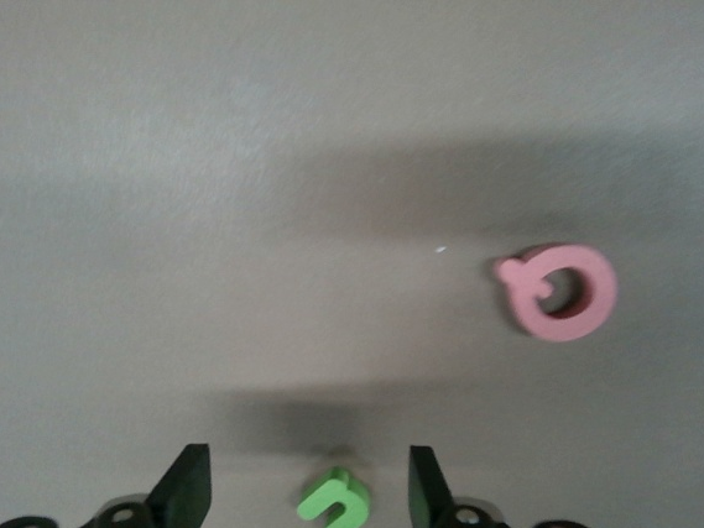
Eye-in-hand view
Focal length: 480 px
What planar move lines the claw up with the small bright green letter at <334, 498>, no forward motion?
0.9 cm right; 1.6 cm down

If the end effector should aim straight at the pink letter at <559, 291>, what in-plane move is needed?
A) 8.6 cm left; 6.6 cm down
B) 8.6 cm right; 6.6 cm down
C) 8.6 cm right; 6.6 cm up
D) 8.6 cm left; 6.6 cm up
C) 8.6 cm right; 6.6 cm up

tcp to the pink letter at <559, 291> along the approach axis, how far
0.5 cm

How far does the arm still need to advance before the fingertips are even with the small bright green letter at <334, 498>?
A) 3.4 cm
B) 2.0 cm
B) 2.0 cm

